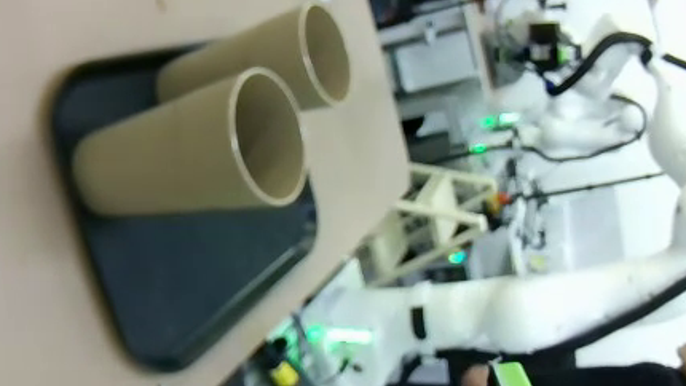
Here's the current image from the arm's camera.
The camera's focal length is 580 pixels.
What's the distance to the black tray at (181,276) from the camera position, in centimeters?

50

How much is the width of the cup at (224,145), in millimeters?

76

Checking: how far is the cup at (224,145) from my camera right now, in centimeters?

33

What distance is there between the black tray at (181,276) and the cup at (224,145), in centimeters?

21

